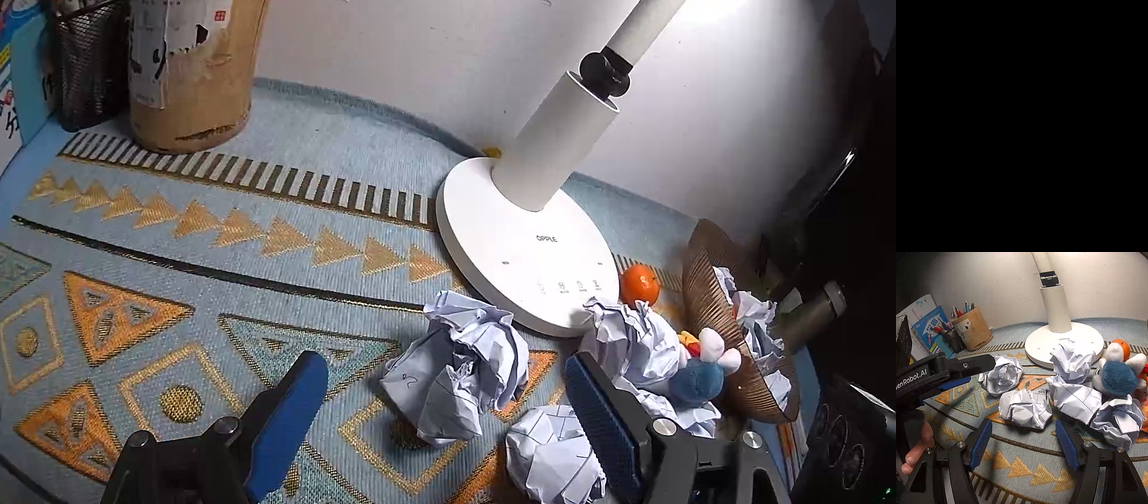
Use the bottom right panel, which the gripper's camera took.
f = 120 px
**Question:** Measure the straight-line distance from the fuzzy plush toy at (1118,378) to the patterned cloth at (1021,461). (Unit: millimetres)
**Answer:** ~129 mm

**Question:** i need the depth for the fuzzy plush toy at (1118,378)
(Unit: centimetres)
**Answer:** ~7.4 cm

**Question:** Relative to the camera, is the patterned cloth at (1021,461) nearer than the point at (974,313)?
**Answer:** Yes

